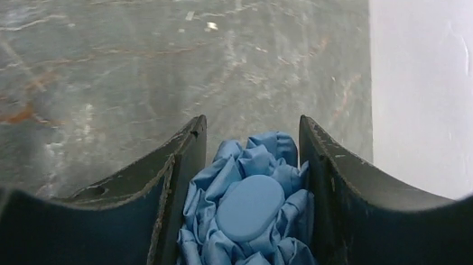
Quick check: width of the blue oval cap? Tell me briefly.
Measured across, the blue oval cap comes to 0.5 in.

Could you tell me how long the blue oval cap is in the real world? Tell me briefly.
Physically, the blue oval cap is about 0.8 in in length.

distance from camera to the blue oval cap? Tell me briefly.
The blue oval cap appears at a camera distance of 3.6 in.

